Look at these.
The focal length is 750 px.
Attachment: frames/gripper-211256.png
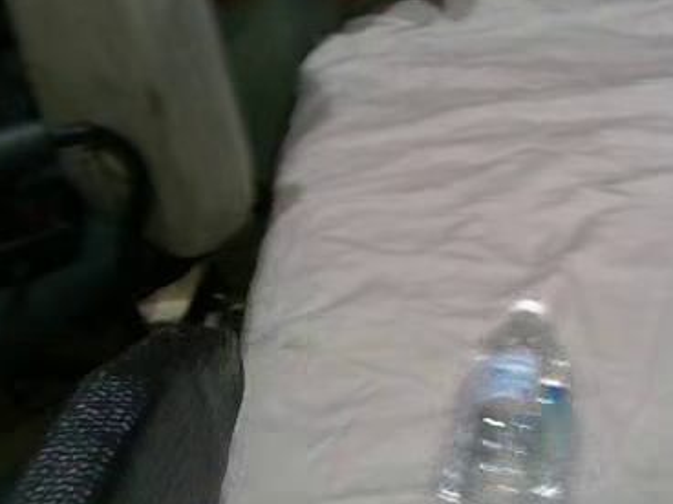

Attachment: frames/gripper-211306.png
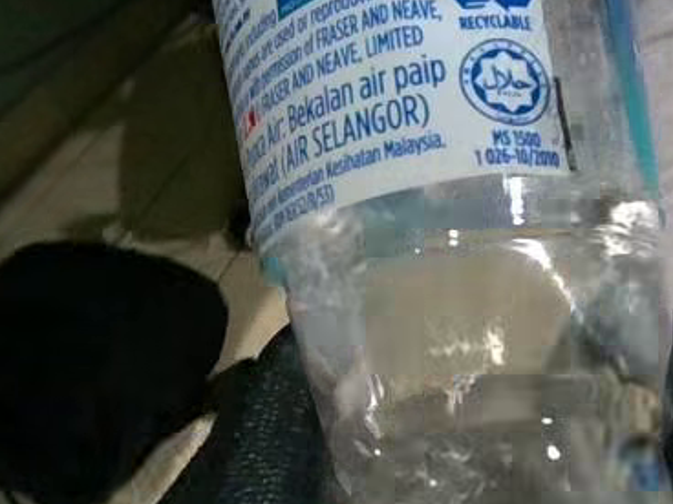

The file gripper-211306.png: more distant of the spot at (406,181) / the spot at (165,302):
the spot at (165,302)
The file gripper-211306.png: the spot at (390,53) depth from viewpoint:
7.2 centimetres
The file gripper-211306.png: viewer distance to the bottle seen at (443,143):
6.9 centimetres
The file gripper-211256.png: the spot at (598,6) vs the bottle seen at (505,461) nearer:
the bottle seen at (505,461)
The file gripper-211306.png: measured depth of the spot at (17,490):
73.7 centimetres
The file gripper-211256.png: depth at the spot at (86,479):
6.4 centimetres
